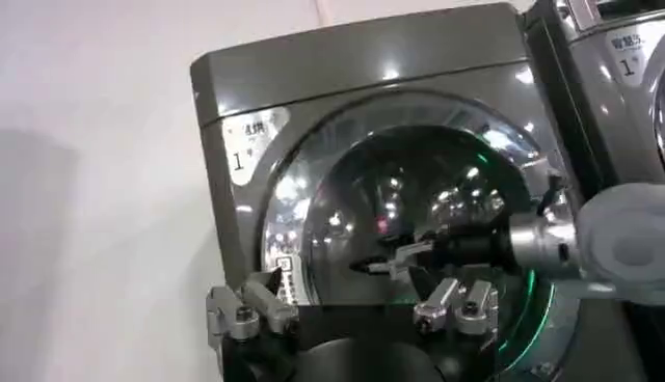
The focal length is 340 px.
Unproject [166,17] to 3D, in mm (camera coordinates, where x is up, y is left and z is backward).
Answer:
(718, 673, -1400)

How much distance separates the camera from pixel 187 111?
1.334 metres

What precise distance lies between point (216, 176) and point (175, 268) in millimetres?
795

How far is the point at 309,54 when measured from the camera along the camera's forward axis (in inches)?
24.11

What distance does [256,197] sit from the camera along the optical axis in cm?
56.8

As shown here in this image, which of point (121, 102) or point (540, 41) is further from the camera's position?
point (121, 102)

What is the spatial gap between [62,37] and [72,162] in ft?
1.691

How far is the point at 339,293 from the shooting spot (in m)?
0.572

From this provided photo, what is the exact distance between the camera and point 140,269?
47.72 inches

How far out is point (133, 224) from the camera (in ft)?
4.064

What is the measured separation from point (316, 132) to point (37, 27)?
146.5 centimetres

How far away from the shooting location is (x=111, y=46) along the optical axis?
4.449 ft

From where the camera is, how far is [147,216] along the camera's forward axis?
1249 millimetres

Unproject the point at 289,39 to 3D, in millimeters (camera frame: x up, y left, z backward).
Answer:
(272, 74, -614)

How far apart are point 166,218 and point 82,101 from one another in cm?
57.0

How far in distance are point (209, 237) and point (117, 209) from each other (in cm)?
34.8

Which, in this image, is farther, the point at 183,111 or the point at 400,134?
the point at 183,111

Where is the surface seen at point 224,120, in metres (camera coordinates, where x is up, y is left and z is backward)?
(0.121, 0.180, -0.585)

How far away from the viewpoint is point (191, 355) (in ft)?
3.846

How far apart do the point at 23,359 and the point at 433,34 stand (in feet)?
5.132

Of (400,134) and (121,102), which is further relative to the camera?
(121,102)
